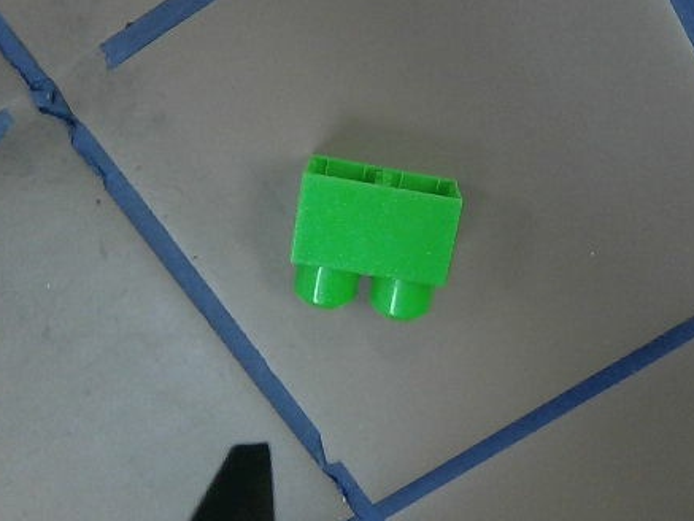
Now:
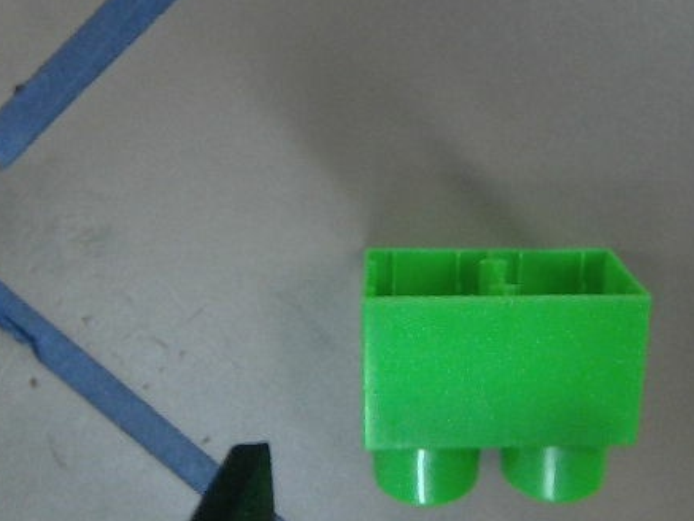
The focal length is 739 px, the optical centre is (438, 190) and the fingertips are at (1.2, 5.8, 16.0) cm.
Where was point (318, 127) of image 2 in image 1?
[296, 79]
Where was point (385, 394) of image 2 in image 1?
[306, 230]
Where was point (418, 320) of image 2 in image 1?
[334, 189]
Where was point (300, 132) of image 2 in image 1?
[286, 80]
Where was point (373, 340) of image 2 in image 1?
[306, 198]
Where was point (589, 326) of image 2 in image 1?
[428, 211]
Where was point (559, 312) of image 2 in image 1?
[413, 199]
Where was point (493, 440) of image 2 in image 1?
[363, 269]
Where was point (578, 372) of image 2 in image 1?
[418, 236]
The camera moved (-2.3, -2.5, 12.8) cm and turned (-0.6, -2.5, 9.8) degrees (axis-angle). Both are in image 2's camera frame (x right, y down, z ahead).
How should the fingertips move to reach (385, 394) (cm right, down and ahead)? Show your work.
Match in image 1: (306, 230)
Lens distortion: small
With the camera's turn undone = (306, 230) rotated by (0.6, 2.5, -9.8) degrees = (347, 241)
Parallax in y = 241 − 394 = -153 px
Pixels from centre = 241 − 190 = 51 px
Depth = (focal length × move down − pixels from centre × move ahead) ÷ parallax = (739 × (-2.5) − 51 × 12.8) ÷ (-153) = (-1847.5 − 652.8) ÷ (-153) = -2500.3 ÷ (-153) = 16.3 cm
Right of the camera = (x − centre x) × depth ÷ focal length = (385 − 438) × 16.3 ÷ 739 = -1.2 cm
Down from the camera = (y − centre y) × depth ÷ focal length = (394 − 190) × 16.3 ÷ 739 = 4.5 cm
Offset = (right, down, depth) − fingertips = (-1.2, 4.5, 16.3) − (1.2, 5.8, 16.0) = (-2.4, -1.3, 0.3) cm
Between the fingers? maybe
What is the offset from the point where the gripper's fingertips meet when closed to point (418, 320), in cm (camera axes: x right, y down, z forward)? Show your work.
Match in image 1: (334, 189)
Lens distortion: small
With the camera's turn undone = (334, 189) rotated by (0.6, 2.5, -9.8) degrees = (367, 196)
Parallax in y = 196 − 320 = -124 px
Pixels from centre = 196 − 190 = 6 px
Depth = (focal length × move down − pixels from centre × move ahead) ÷ parallax = (739 × (-2.5) − 6 × 12.8) ÷ (-124) = (-1847.5 − 76.8) ÷ (-124) = -1924.3 ÷ (-124) = 15.5 cm
Right of the camera = (x − centre x) × depth ÷ focal length = (418 − 438) × 15.5 ÷ 739 = -0.4 cm
Down from the camera = (y − centre y) × depth ÷ focal length = (320 − 190) × 15.5 ÷ 739 = 2.7 cm
Offset = (right, down, depth) − fingertips = (-0.4, 2.7, 15.5) − (1.2, 5.8, 16.0) = (-1.6, -3.1, -0.5) cm
Between the fingers? no
